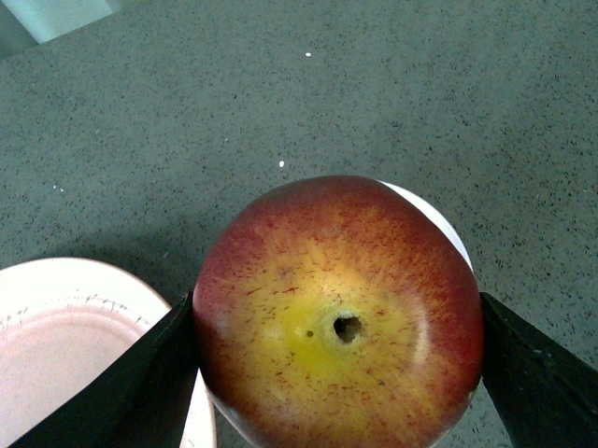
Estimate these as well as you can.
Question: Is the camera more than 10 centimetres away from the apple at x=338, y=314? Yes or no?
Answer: no

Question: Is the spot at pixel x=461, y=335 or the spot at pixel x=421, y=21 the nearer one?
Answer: the spot at pixel x=461, y=335

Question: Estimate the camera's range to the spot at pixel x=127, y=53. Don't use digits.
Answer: thirty-six centimetres

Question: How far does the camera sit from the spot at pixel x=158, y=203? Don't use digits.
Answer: twenty-eight centimetres

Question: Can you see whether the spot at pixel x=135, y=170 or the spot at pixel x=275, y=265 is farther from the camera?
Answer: the spot at pixel x=135, y=170

